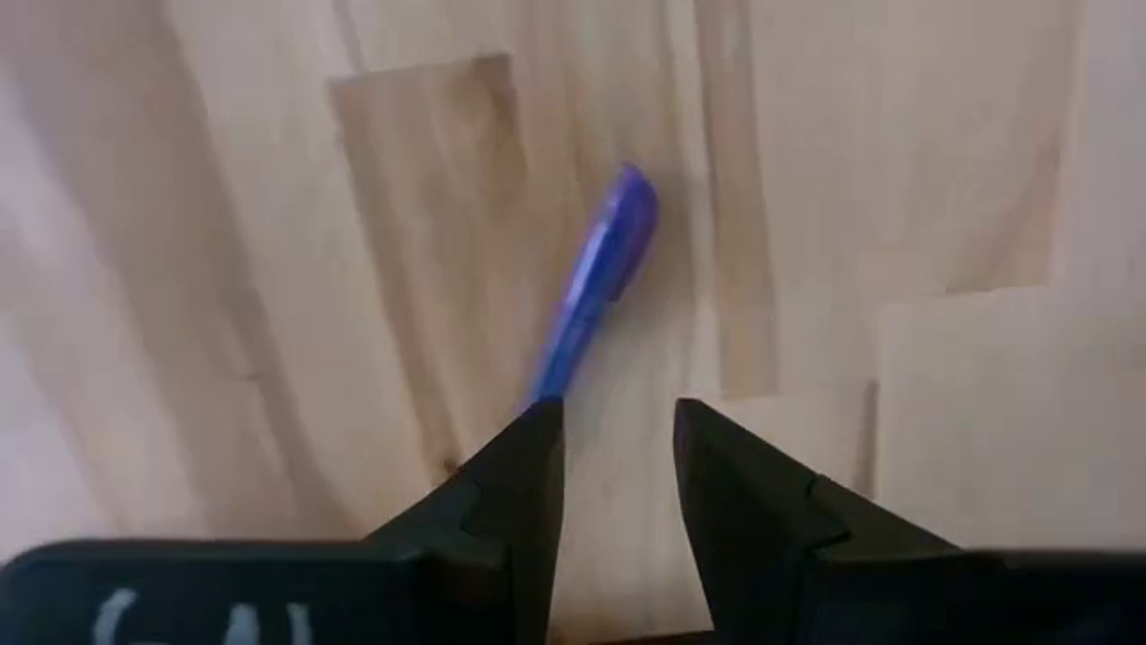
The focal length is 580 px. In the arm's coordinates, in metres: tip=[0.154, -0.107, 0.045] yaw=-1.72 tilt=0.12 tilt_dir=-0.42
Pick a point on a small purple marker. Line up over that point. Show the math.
Small purple marker: at (597, 278)
Where the gripper would land: (608, 351)
Error right in the picture: about -0.003 m
Error up in the picture: about 0.021 m
Picture right, in the arm's axes = (cos(yaw), sin(yaw)) = (cos(-1.72), sin(-1.72)) = (-0.149, -0.989)
Picture up, in the arm's axes = (-sin(yaw), cos(yaw)) = (0.989, -0.149)
Move = error right * picture right + error up * picture up = -0.003 * (-0.149, -0.989) + 0.021 * (0.989, -0.149) = (0.021, 0.000) m
Target = tip + move = (0.154, -0.107) + (0.021, 0.000) = (0.175, -0.107) m
Length of the move = sqrt(0.021^2 + 0.000^2) = 0.021 m
Lined up before moving (within 0.02 m)? 0.021 >= 0.02, so no
